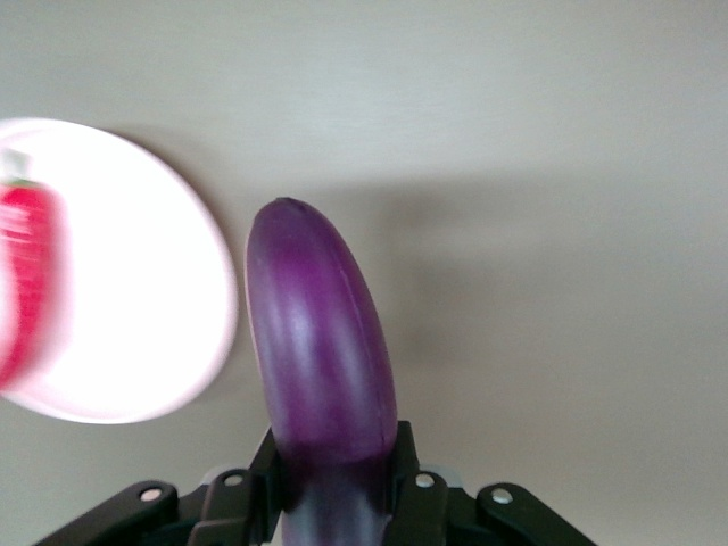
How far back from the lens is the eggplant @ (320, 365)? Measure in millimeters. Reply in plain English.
The eggplant @ (320, 365) sits about 111 millimeters away.

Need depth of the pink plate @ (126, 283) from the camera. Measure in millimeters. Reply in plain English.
Estimated at 292 millimeters.

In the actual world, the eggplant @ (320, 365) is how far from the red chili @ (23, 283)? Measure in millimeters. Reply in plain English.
Approximately 269 millimeters.

